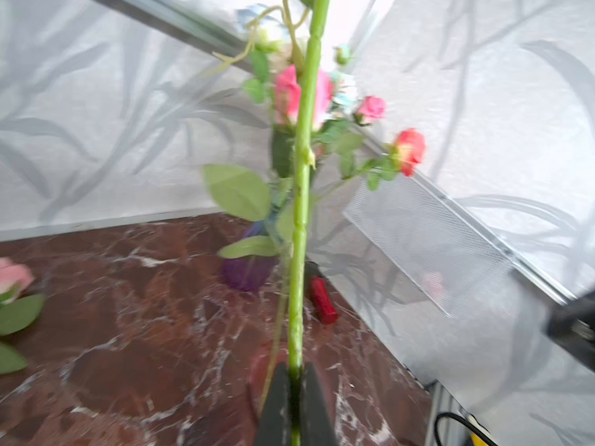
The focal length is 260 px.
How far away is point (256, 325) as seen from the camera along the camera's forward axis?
1.788 feet

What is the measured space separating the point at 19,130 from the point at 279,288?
527 mm

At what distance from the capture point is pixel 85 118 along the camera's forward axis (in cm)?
42.0

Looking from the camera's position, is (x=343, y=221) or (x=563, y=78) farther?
(x=343, y=221)

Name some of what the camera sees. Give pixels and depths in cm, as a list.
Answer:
- purple vase (248, 273): 56.9 cm

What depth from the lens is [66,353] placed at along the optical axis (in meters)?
0.35

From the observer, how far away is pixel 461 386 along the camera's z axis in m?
0.70

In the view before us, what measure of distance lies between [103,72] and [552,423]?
111.7cm

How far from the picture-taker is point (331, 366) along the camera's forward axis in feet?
1.88

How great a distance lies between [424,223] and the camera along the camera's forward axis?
67.2cm

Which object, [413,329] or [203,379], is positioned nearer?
[203,379]

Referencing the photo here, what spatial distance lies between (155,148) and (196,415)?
457mm

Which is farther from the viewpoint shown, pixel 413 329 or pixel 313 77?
pixel 413 329

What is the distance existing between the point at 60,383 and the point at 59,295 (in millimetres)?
126

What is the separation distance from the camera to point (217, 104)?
57.2cm

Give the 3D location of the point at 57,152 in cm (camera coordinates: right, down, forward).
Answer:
(-38.5, -10.5, 42.3)

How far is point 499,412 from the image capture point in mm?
662

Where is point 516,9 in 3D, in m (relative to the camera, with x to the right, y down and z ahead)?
(0.459, -0.418, 0.557)
